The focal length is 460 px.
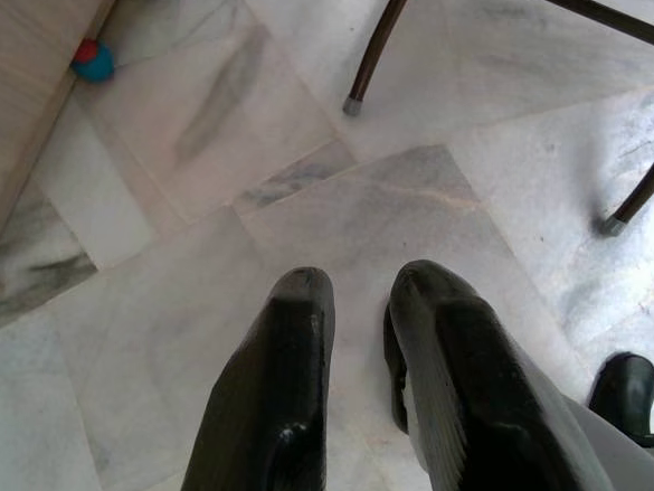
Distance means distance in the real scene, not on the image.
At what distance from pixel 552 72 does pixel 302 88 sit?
38.1 cm

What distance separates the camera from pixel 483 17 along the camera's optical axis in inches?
27.57

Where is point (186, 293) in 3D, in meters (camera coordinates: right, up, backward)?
(-0.218, -0.075, -0.705)

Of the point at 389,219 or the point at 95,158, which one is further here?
the point at 95,158

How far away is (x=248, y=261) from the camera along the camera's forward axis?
698 mm

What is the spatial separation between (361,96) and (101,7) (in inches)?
16.67

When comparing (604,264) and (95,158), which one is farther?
(95,158)

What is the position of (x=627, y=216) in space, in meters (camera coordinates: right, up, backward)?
(0.412, 0.040, -0.617)

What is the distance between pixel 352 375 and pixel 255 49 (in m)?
0.531

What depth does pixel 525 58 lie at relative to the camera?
0.689 meters

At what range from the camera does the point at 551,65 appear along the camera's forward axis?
684mm

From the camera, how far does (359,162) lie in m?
0.694

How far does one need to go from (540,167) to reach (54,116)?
76.4cm

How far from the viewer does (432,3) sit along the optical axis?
0.709 m

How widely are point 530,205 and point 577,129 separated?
0.444 ft

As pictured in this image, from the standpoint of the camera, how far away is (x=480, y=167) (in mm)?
677

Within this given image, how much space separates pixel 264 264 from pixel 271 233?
4.9 cm

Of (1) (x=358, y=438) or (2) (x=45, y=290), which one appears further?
(2) (x=45, y=290)

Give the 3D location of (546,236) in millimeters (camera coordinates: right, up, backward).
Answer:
(319, 13, -658)

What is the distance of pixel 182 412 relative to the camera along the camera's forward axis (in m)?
0.690

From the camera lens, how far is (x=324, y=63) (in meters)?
0.718
